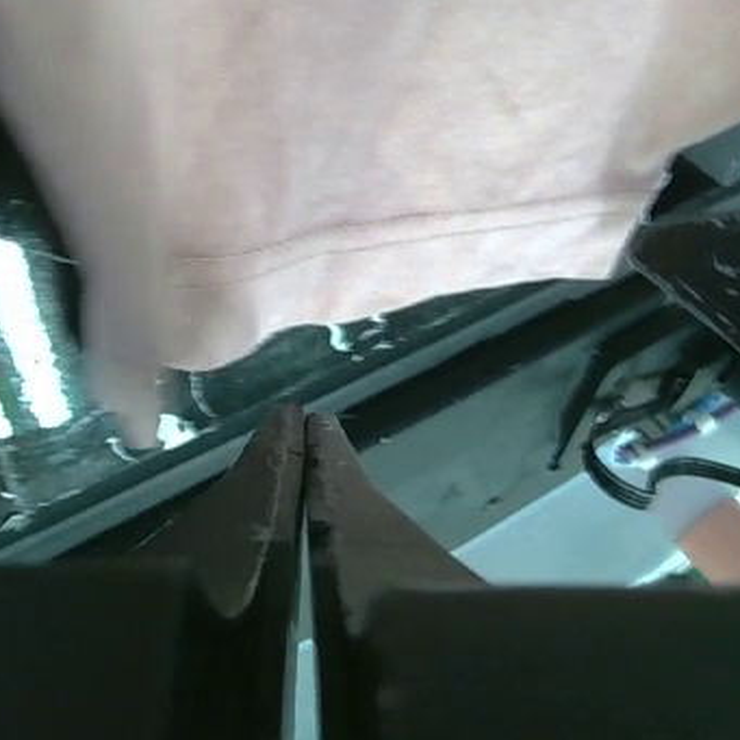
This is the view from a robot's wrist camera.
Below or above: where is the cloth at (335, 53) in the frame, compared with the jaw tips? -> Above.
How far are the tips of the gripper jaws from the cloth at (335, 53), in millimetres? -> 63 mm.
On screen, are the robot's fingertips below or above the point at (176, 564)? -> Above.
